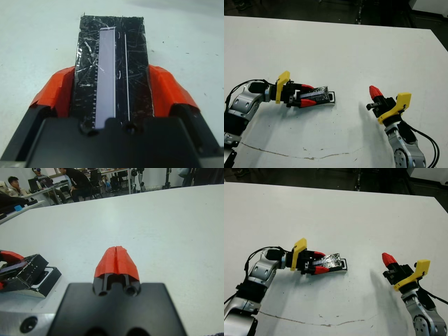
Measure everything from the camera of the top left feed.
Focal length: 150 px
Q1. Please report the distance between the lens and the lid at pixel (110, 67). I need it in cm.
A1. About 12.0cm.

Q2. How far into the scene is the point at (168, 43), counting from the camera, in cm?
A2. Approximately 19.0cm.

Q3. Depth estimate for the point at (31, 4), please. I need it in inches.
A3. Its depth is about 9.5in.

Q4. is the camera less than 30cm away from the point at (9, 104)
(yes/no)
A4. Yes

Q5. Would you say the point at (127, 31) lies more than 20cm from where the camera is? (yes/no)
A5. No

